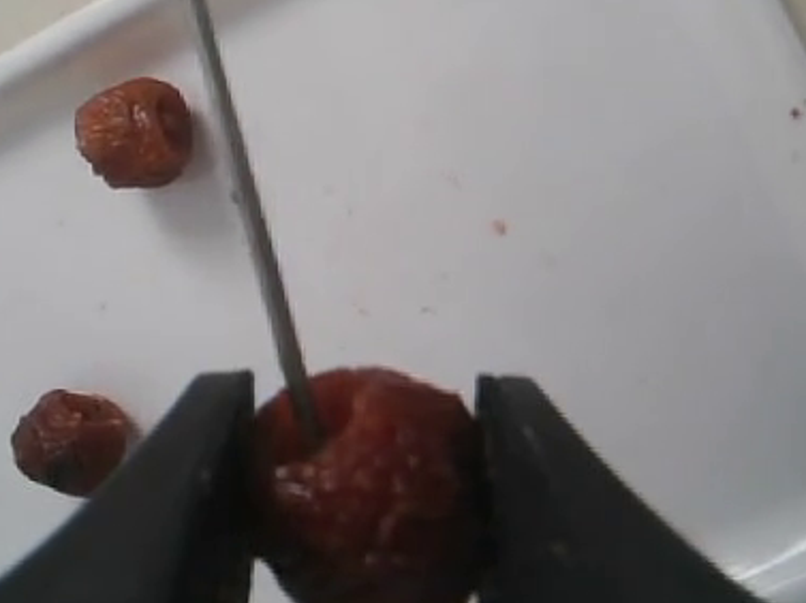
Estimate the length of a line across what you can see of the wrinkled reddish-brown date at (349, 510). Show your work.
Real span ~ 2.3 cm
Opposite edges: (256, 515), (484, 504)
Span in pixels = sqrt((484 - 256)**2 + (515 - 504)**2) = 228 px
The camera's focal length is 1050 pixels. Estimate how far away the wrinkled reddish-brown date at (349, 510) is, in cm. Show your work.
Depth = focal length * real span / span in pixels = 1050 * 2.3 / 228 = 10.6 cm
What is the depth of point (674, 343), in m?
0.239
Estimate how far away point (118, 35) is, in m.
0.255
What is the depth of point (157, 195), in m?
0.256
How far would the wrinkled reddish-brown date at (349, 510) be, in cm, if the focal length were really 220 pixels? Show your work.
Depth = focal length * real span / span in pixels = 220 * 2.3 / 228 = 2.2 cm
